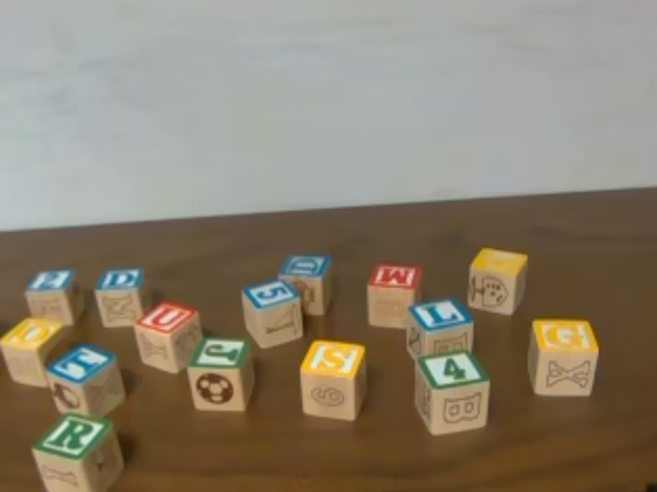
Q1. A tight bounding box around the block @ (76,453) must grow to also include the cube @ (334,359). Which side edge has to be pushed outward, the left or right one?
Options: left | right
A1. right

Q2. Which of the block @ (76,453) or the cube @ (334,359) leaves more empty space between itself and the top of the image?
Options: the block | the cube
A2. the block

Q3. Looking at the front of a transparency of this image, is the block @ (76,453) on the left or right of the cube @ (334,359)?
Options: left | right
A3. left

